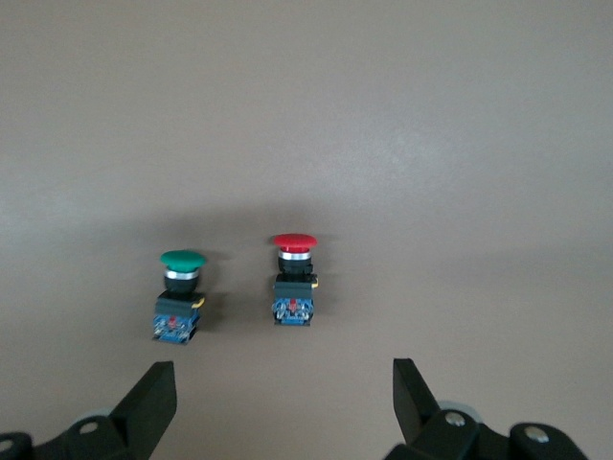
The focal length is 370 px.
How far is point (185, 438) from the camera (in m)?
0.371
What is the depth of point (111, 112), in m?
0.335
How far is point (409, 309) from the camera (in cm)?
35.6
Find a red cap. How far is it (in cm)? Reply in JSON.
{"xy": [294, 243], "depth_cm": 32.0}
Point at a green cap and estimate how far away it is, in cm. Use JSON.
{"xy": [186, 261], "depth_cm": 32.6}
